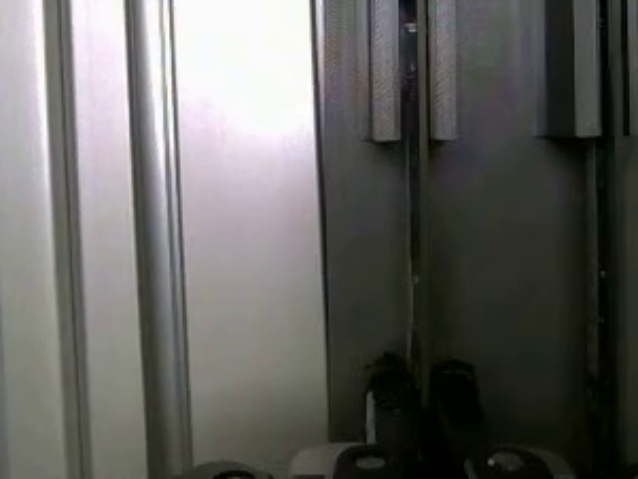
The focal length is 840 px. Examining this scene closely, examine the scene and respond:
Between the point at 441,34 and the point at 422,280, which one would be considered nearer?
the point at 441,34

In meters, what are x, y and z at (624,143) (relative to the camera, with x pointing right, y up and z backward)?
(0.062, 0.020, -0.167)

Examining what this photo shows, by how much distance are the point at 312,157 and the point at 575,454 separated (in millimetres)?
82

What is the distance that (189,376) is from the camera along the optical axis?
0.185 m

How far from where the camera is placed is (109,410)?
0.614 feet

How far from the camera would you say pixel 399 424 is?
130mm

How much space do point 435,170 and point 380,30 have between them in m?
0.032

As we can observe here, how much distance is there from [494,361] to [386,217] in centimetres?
3.7

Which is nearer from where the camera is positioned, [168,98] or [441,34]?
[441,34]

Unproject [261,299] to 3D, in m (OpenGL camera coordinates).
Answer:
(-0.012, -0.013, -0.182)

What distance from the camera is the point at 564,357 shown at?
17.4cm

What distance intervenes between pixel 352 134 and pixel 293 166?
0.015 meters

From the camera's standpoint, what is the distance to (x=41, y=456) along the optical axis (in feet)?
0.619

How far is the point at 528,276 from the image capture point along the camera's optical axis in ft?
0.565

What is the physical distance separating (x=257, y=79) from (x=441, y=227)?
5.0cm

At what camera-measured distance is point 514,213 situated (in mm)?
171

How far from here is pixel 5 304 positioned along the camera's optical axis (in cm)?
18.5

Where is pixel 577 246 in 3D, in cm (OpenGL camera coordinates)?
(5.3, -0.1, -17.1)

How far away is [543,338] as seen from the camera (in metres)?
0.174

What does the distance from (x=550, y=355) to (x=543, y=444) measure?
0.061ft

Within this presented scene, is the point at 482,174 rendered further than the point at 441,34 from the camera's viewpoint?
Yes
